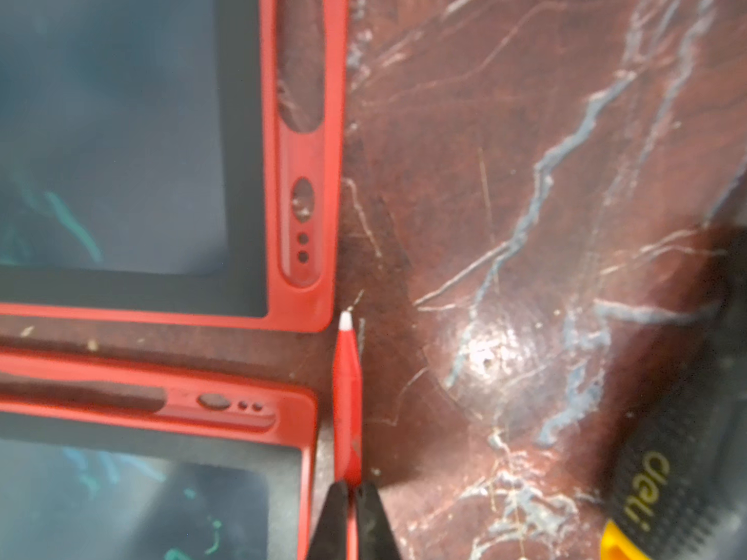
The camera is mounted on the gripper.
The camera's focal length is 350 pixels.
The screwdriver - up or down from the gripper's centerline in the wrist image?
Answer:
up
Across and up/down, how far is the tablet at [90, 167] from where the TCP is pointing? No need to be exact.
Answer:
left by 58mm; up by 79mm
what sideways move puts the gripper in line with the screwdriver? No need to be exact.
Answer:
right by 72mm
gripper pushed 40mm where it points... still short of the tablet at [90, 167]? (yes/no)
Answer:
no
